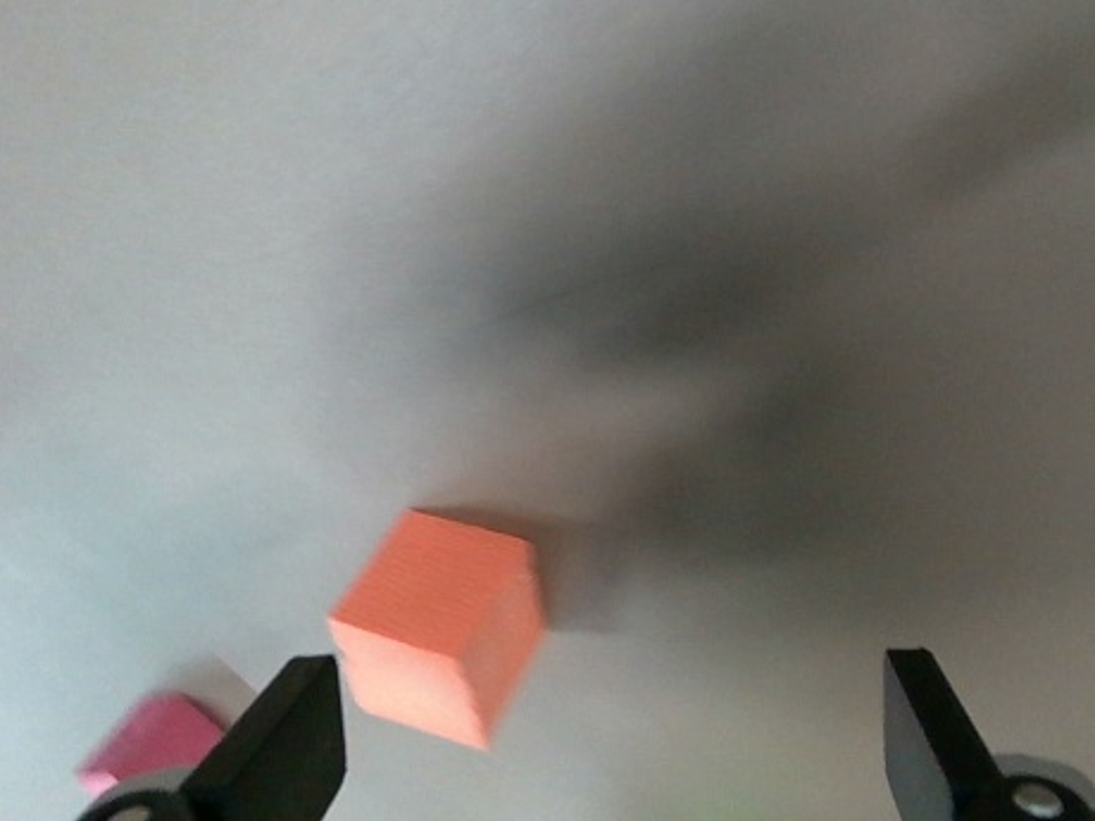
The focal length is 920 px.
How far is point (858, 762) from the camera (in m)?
0.388
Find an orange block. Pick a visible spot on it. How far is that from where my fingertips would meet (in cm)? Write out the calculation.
Where the fingertips would meet: pixel (614, 665), depth: about 16.4 cm
Orange block: pixel (439, 624), depth: about 35.8 cm
Forward = object depth - fingertip depth = 35.8 - 16.4 = 19.4 cm
Right of the fingertips: about -8.1 cm
Down from the fingertips: about 5.5 cm
Distance = sqrt(forward^2 + right^2 + down^2) = sqrt(19.4^2 + (-8.1)^2 + 5.5^2) = 21.7 cm
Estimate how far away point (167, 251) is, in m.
0.359
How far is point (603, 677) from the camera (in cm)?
41.7
